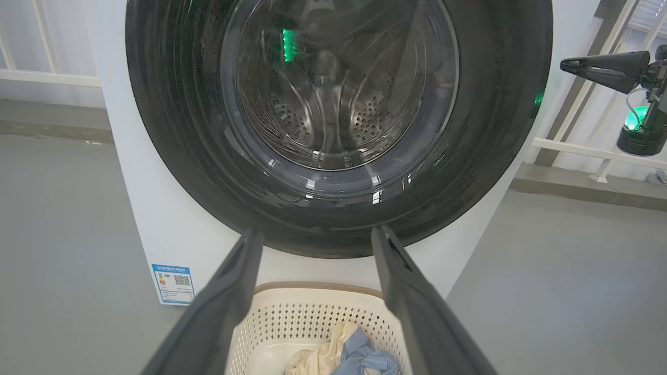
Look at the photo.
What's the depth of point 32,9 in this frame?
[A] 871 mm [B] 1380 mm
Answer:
A
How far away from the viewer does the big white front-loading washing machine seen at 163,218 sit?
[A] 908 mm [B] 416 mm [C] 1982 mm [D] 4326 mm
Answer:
B
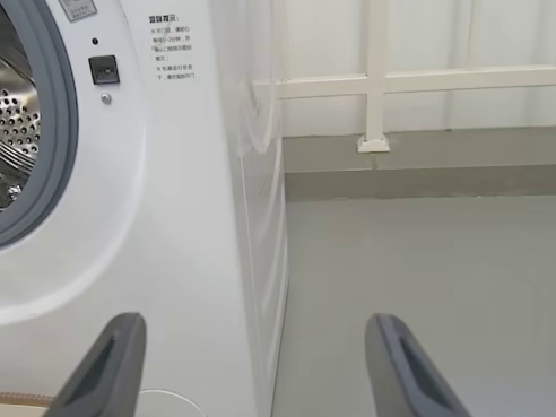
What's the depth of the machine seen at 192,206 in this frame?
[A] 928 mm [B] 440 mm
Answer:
B
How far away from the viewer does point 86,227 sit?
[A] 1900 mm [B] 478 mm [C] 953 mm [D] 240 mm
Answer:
B
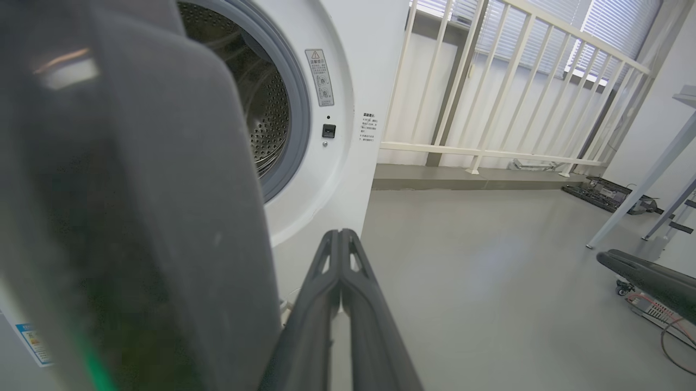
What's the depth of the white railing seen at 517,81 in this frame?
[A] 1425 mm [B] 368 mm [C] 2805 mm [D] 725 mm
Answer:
A
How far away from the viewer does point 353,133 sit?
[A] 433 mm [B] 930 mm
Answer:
A
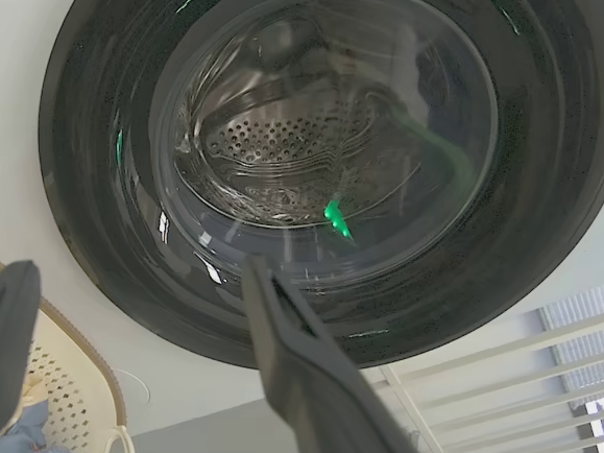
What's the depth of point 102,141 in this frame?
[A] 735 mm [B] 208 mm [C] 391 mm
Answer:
C
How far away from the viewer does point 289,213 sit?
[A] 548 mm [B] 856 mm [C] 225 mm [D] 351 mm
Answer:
A
